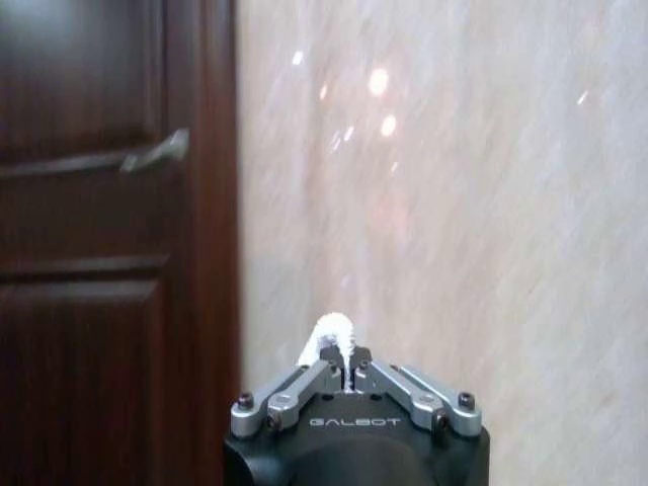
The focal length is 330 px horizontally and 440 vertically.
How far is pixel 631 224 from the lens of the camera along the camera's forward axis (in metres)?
0.326

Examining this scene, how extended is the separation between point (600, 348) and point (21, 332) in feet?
2.885

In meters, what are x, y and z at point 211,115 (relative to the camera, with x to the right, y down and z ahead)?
(-0.156, -0.130, 0.428)

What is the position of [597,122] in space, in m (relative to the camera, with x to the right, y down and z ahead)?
(0.278, -0.097, 0.334)

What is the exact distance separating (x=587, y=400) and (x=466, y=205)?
193 millimetres

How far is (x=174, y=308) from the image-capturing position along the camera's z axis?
516 millimetres

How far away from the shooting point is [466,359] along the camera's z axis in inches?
14.17

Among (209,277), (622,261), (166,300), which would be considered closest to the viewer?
(622,261)

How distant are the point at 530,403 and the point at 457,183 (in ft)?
0.634

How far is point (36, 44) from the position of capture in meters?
0.590

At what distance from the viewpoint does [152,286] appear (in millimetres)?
526

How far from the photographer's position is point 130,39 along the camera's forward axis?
54.5 cm

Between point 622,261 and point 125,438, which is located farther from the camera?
point 125,438

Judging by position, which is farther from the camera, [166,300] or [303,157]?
[166,300]

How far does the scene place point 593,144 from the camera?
1.099 ft

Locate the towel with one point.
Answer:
[331, 331]

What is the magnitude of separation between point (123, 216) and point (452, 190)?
1.690 feet

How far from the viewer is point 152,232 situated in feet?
1.732
